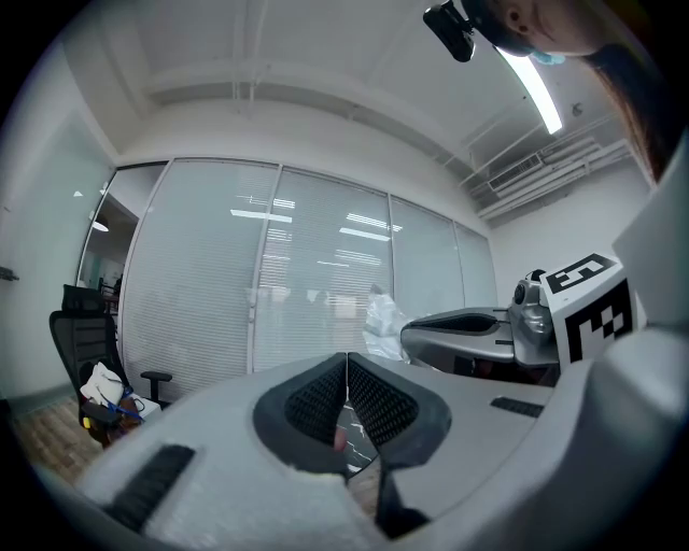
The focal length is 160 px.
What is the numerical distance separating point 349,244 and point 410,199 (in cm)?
96.9

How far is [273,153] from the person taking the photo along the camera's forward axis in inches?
47.93

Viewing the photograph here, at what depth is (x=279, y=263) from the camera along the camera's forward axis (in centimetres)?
109.8

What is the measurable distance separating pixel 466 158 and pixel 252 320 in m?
3.208

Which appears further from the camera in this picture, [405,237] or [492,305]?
[492,305]

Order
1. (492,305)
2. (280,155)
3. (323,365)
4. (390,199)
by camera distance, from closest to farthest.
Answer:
(323,365), (280,155), (390,199), (492,305)

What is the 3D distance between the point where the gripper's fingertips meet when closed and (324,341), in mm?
1088

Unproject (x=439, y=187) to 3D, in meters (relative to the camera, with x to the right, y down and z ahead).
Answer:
(1.320, -1.213, 1.926)

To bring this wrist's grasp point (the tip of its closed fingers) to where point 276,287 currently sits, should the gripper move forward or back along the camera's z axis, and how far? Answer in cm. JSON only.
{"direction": "forward", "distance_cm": 95.1}

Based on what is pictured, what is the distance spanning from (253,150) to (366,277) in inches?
61.12

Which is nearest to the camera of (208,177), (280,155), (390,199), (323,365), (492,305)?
(323,365)

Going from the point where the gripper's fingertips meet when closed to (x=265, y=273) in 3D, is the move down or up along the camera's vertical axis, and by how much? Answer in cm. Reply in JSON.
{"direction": "up", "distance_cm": 5.7}

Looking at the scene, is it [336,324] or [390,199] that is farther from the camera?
[390,199]

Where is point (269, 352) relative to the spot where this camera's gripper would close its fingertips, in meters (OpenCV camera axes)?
(-0.511, 0.468, 0.854)

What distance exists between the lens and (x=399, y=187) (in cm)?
163.1

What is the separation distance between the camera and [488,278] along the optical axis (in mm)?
1969

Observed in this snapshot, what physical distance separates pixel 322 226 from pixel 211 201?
91.1 cm

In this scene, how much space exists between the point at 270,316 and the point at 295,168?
49.29 inches

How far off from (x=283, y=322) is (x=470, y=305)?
2.080 meters

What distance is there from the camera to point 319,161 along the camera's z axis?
1.354 m

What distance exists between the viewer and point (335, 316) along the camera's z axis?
1158 millimetres

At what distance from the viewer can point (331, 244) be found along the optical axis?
4.108 feet

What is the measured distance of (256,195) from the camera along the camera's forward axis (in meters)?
1.120

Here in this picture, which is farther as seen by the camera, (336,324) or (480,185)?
(480,185)

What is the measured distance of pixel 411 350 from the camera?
0.139 meters

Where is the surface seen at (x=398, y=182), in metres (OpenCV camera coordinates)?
(0.606, -1.043, 1.645)

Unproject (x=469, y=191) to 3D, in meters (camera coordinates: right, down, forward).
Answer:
(2.177, -1.460, 2.243)
